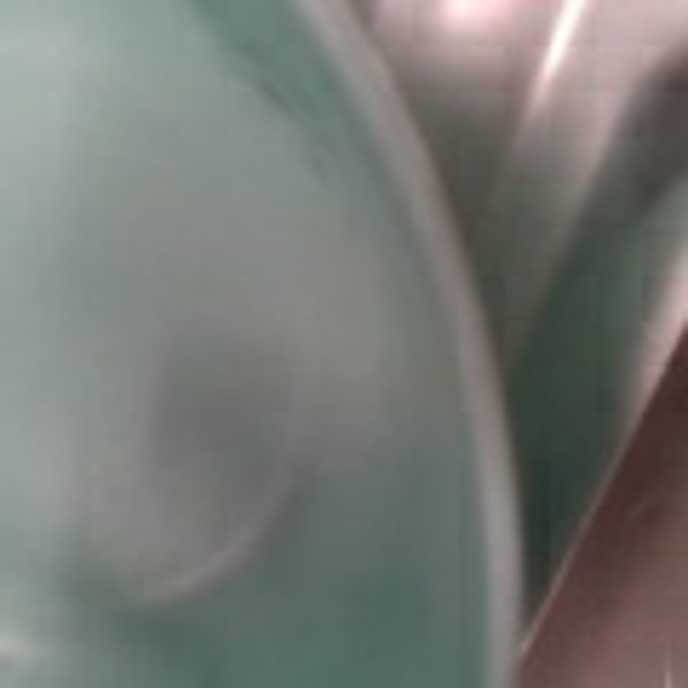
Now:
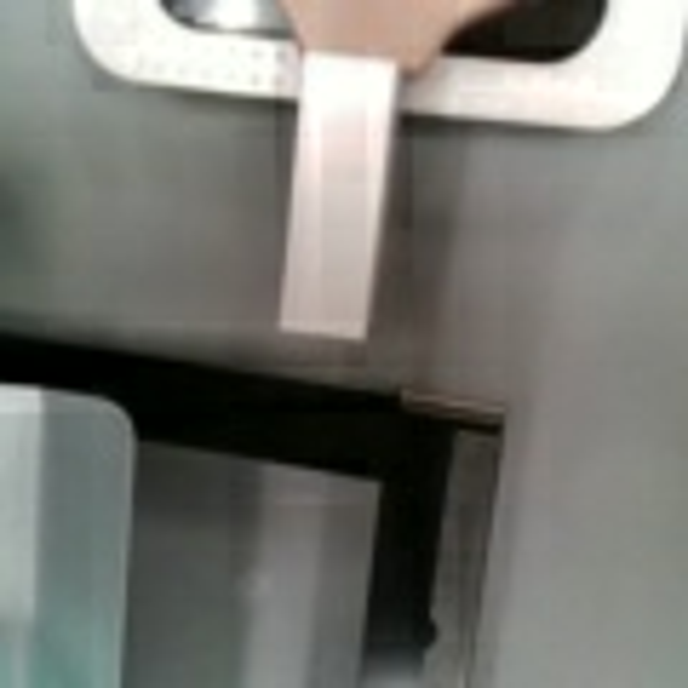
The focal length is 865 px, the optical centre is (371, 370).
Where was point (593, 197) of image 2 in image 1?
out of view
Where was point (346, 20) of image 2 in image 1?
out of view
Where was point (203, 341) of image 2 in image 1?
out of view
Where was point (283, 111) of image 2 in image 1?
out of view
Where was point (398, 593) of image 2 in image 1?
out of view
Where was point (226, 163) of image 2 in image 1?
out of view
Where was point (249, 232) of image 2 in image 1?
out of view
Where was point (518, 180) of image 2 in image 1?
out of view
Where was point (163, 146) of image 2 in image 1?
out of view
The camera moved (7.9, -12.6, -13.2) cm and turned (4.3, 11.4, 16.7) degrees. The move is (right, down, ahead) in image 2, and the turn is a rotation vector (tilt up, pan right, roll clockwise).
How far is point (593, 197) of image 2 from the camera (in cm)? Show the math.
Same point in image 1: out of view, so can't triangulate
Estimated depth ~ 25.4 cm
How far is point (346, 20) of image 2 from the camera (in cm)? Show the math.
Same point in image 1: out of view, so can't triangulate
Estimated depth ~ 19.9 cm
